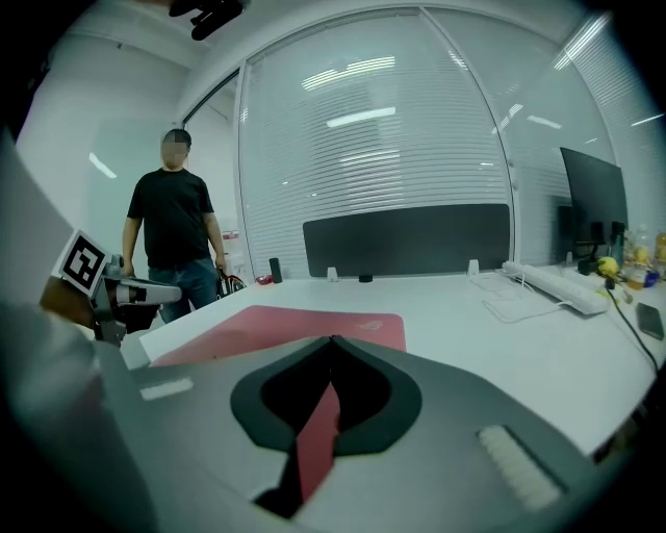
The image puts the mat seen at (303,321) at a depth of 34.5 centimetres.
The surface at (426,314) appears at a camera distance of 30.1 centimetres.
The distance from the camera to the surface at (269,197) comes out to 69.4 centimetres.
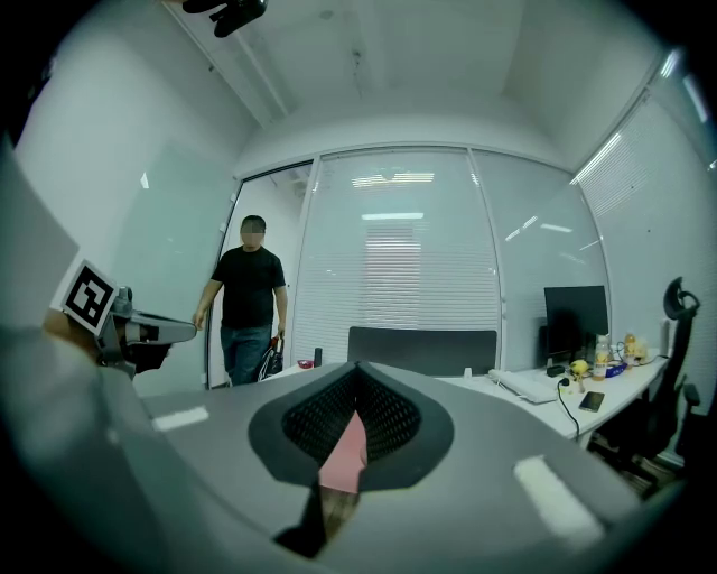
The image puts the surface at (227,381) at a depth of 159.4 centimetres.
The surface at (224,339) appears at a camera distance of 105.9 centimetres.
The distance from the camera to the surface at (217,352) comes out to 156.3 centimetres.
